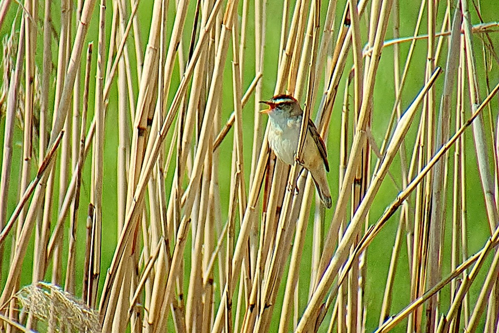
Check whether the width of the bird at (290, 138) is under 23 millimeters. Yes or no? No
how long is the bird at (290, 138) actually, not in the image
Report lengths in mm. Maybe 115 millimeters.
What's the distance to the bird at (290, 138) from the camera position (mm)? Close to 806 millimeters.
